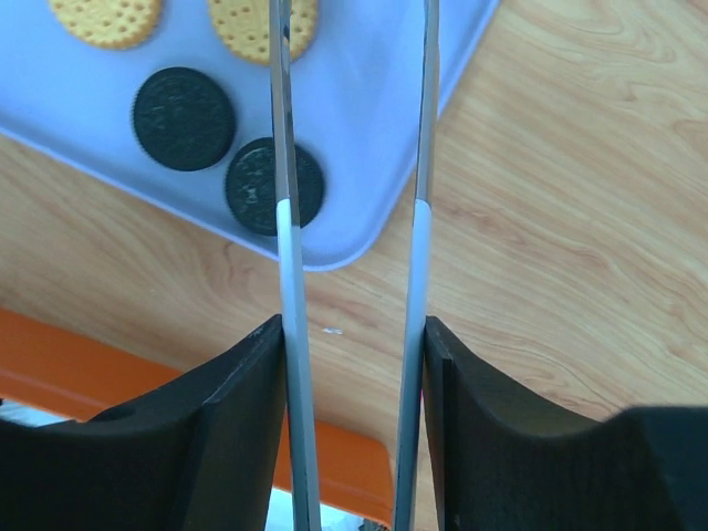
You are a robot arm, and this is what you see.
Suppose the image is mirrored top-to-bottom; is the dark cookie @ (184,113) then positioned lower in it than the golden cookie @ (113,22)? Answer: no
If x were measured leftward from the right edge, which of the golden cookie @ (113,22) and the image centre would have the higher x, the centre or the object? Answer: the object
